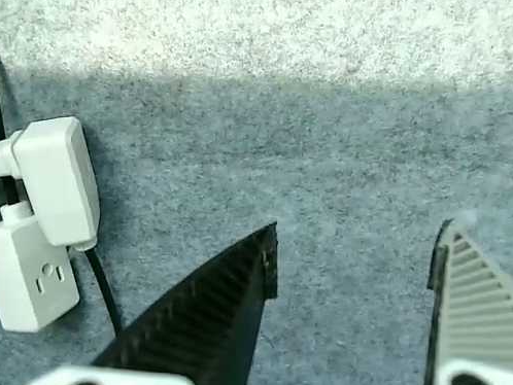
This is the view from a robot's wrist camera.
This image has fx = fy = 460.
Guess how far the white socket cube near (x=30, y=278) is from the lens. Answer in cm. 19.7 centimetres
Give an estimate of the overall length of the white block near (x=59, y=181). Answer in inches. 2.0 inches
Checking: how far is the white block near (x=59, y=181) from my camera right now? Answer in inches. 7.0 inches
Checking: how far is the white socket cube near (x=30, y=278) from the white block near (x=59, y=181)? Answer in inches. 2.0 inches
